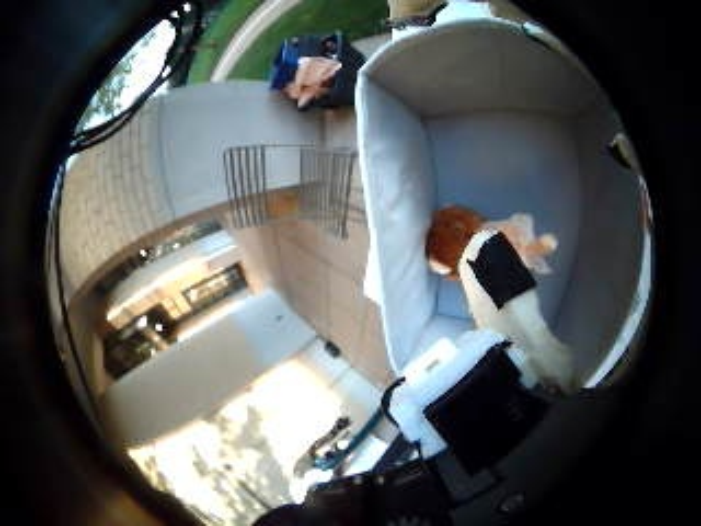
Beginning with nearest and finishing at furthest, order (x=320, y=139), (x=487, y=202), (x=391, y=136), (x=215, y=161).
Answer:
(x=391, y=136)
(x=487, y=202)
(x=215, y=161)
(x=320, y=139)

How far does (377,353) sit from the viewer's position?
2.027 meters

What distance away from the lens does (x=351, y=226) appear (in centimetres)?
145.0

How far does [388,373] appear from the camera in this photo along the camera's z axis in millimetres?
2048

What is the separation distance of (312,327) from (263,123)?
11.237ft

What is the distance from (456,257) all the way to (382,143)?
143 mm

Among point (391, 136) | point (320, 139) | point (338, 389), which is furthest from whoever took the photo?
point (338, 389)

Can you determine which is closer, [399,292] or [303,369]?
[399,292]

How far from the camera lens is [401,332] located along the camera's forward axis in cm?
19.5

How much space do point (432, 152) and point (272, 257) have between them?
3390 millimetres

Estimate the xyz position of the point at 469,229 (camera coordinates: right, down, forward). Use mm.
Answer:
(141, -35, 167)

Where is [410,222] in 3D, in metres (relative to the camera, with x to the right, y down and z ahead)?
(0.063, -0.037, 0.164)

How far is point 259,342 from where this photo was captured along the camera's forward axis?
2.906 m

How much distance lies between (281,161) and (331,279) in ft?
4.543

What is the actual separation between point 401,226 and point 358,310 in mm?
1852

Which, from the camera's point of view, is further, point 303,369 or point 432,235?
point 303,369

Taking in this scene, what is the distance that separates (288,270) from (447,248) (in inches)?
116.52

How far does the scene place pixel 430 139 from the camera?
182mm

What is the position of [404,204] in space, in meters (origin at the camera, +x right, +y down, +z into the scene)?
(0.052, -0.052, 0.152)

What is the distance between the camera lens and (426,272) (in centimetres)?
21.1

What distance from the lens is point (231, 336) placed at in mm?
2897

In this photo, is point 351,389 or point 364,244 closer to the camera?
point 364,244

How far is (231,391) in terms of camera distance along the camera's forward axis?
2012 millimetres
